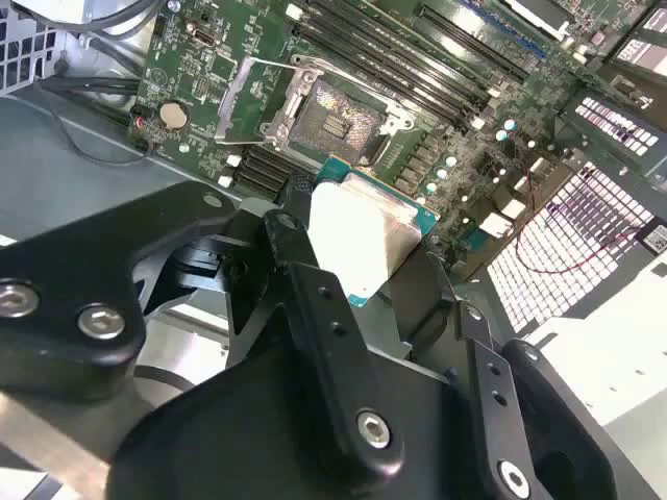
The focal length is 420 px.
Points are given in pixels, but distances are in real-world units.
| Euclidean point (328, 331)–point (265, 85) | 10.6 inches |
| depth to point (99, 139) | 12.5 inches |
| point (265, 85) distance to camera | 11.9 inches |
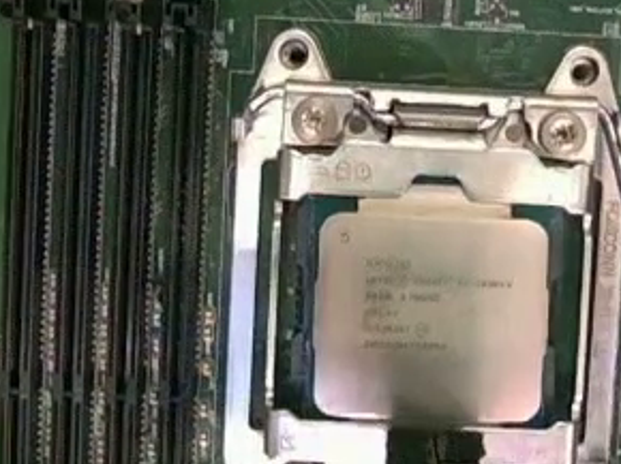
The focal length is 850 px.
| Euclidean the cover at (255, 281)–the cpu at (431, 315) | 1.4 inches |
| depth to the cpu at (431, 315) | 6.3 inches |
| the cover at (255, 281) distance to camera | 6.6 inches |
